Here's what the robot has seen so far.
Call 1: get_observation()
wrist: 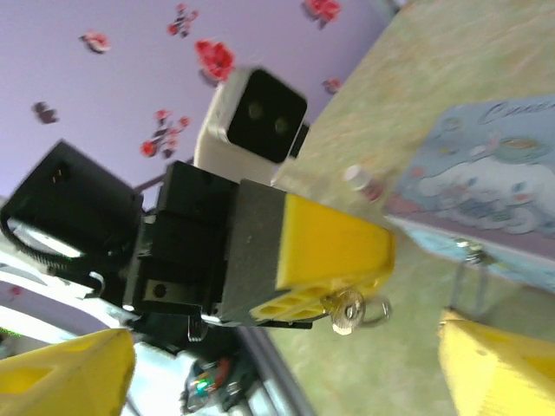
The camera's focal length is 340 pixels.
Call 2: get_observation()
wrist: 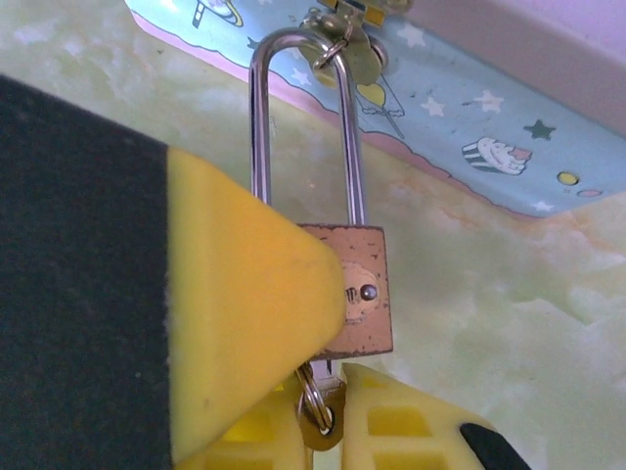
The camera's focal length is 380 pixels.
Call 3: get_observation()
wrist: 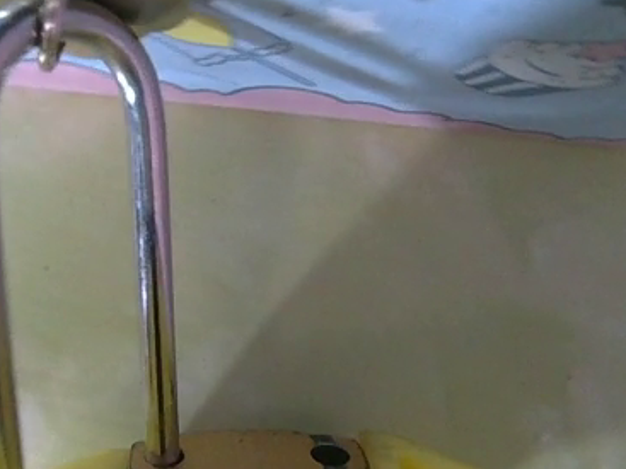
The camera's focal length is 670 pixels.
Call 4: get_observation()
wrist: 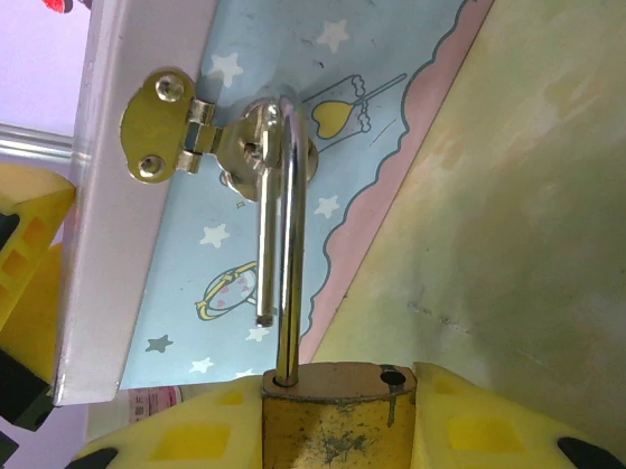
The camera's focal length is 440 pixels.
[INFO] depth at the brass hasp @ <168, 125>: 8.6 cm
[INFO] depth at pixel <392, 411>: 7.6 cm
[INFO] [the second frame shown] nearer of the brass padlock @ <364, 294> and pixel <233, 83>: the brass padlock @ <364, 294>
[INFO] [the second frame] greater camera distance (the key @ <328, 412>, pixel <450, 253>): pixel <450, 253>
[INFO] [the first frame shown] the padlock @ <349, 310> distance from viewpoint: 12.0 cm
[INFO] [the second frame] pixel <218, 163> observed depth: 13.0 cm
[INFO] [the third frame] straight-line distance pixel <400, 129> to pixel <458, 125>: 0.9 cm
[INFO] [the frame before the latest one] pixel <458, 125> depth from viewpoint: 10.6 cm
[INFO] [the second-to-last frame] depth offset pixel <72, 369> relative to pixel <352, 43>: 2.1 cm
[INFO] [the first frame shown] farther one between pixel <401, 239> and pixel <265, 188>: pixel <401, 239>
